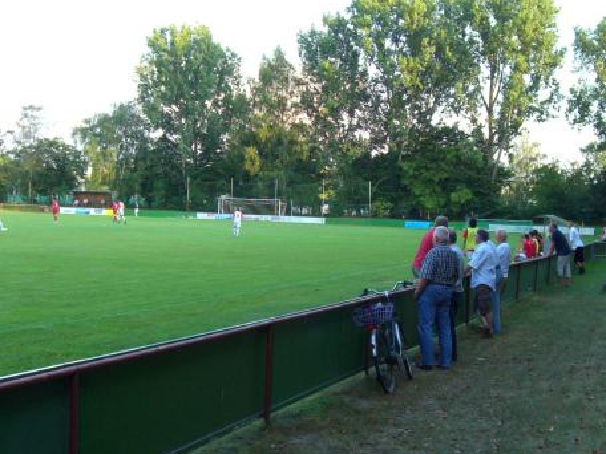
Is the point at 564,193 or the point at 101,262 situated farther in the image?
the point at 564,193

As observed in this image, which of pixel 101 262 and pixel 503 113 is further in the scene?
pixel 503 113

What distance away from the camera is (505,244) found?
43.3ft

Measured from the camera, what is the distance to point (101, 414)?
4575 millimetres

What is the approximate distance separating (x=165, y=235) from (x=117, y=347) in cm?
2809

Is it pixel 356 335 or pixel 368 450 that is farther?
pixel 356 335

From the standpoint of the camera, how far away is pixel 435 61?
73.5 m

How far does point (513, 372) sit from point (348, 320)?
2492mm

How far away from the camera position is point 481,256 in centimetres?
1140

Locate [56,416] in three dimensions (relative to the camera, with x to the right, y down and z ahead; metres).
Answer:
(-1.40, 1.08, 4.22)

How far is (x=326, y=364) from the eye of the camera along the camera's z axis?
765cm

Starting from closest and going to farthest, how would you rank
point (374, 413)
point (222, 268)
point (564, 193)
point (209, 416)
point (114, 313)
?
point (209, 416) → point (374, 413) → point (114, 313) → point (222, 268) → point (564, 193)

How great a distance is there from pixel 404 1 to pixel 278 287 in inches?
2486

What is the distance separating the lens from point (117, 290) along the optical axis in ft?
50.5

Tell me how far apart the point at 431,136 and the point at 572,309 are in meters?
64.2

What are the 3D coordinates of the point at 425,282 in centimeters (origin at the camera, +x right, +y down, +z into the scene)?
(150, 67, 889)

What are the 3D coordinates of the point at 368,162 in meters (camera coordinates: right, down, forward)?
(7.15, -7.00, 79.70)

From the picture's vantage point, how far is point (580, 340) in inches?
433

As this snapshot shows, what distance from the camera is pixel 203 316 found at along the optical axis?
1246 cm

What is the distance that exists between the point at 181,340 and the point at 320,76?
250 feet

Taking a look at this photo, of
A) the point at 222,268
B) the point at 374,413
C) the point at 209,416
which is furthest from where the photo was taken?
the point at 222,268

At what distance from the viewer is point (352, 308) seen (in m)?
8.13

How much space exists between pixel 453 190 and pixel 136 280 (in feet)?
199
